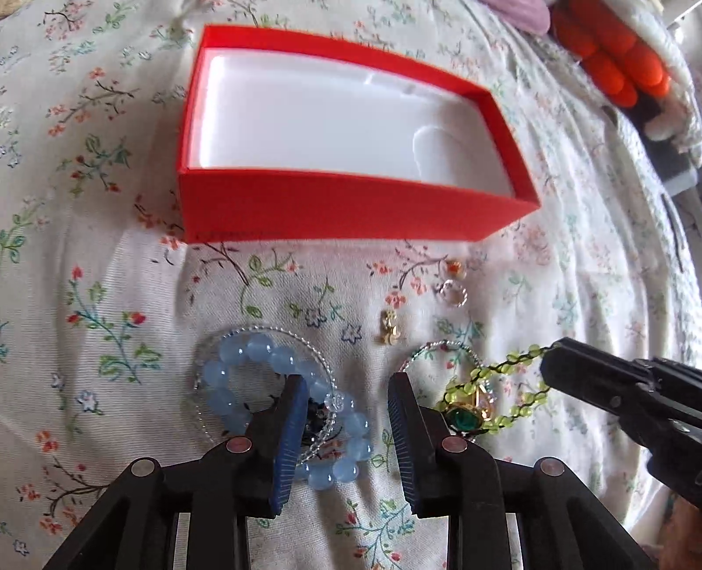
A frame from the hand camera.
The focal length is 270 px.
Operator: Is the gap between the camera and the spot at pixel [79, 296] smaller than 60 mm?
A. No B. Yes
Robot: A
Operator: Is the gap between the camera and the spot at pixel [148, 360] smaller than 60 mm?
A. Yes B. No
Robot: B
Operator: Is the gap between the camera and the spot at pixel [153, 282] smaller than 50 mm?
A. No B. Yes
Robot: A
